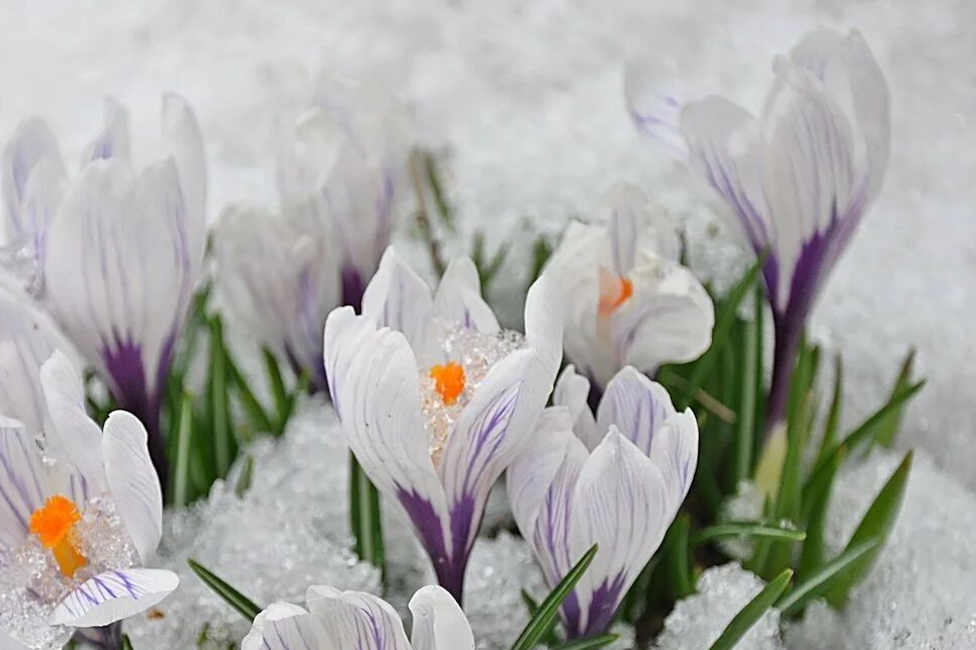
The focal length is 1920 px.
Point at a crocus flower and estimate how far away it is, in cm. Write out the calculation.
Location: (786, 167)
Endpoints: (780, 416), (786, 57)
Size in the image = √((786 - 780)² + (416 - 57)²) = 359 px
Physical size ≈ 7.1 cm
Distance = focal length · physical size / size in the image = 1920 · 7.1 / 359 = 38.0 cm
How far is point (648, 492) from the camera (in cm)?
32.9
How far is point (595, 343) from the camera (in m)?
0.38
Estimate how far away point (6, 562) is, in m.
0.34
